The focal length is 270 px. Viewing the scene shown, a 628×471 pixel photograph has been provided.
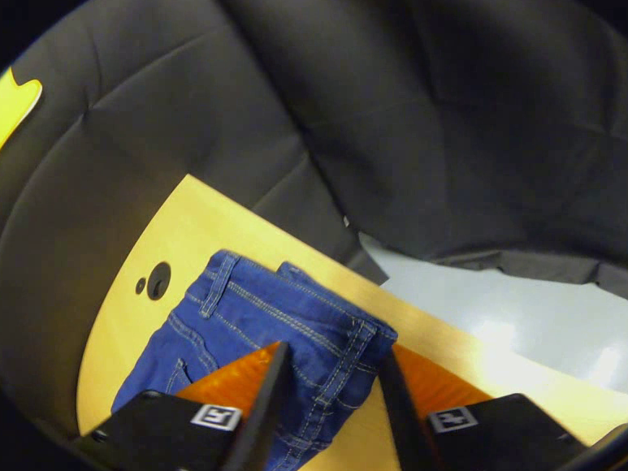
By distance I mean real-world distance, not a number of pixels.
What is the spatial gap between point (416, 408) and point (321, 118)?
0.44 metres

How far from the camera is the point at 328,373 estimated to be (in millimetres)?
114

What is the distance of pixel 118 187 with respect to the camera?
0.27m

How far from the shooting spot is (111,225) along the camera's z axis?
276 mm

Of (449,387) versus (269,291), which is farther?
(269,291)

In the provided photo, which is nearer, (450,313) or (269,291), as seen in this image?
(269,291)

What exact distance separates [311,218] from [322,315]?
18.97 inches

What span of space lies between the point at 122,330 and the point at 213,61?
419mm

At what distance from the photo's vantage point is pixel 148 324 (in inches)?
8.41

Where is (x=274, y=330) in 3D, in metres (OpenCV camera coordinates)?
(-0.024, 0.062, 0.140)

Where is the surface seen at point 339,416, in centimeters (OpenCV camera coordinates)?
(1.1, 10.7, 10.5)

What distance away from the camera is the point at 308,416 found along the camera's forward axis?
103 mm

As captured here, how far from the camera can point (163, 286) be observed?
0.751 feet

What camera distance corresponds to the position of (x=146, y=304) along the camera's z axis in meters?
0.23

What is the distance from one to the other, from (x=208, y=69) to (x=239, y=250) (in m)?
0.30

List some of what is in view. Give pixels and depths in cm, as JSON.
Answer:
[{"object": "waistband", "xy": [339, 347], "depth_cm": 11.9}]

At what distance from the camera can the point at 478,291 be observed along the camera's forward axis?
0.72m

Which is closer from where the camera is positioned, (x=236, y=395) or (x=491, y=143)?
(x=236, y=395)
